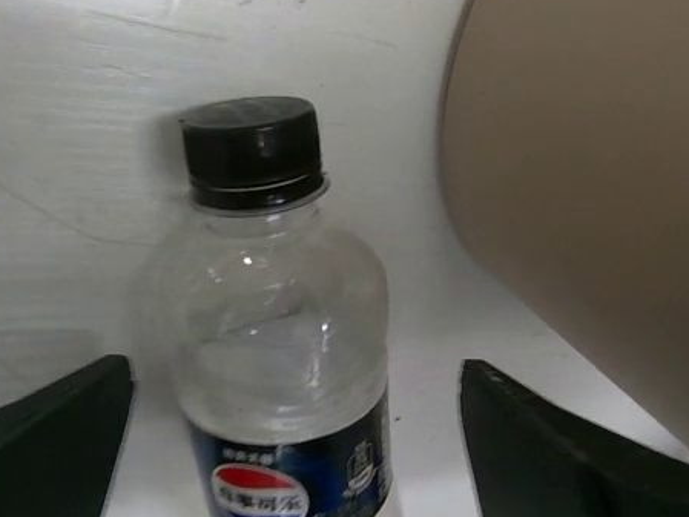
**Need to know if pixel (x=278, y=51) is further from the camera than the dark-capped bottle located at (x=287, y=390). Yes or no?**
Yes

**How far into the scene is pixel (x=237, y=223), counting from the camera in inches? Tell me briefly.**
Around 4.9 inches.

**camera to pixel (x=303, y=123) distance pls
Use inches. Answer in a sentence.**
It's 4.8 inches away.

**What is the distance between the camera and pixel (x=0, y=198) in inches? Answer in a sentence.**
The depth is 5.2 inches.

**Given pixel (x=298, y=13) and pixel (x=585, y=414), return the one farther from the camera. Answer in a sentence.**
It's pixel (x=585, y=414).

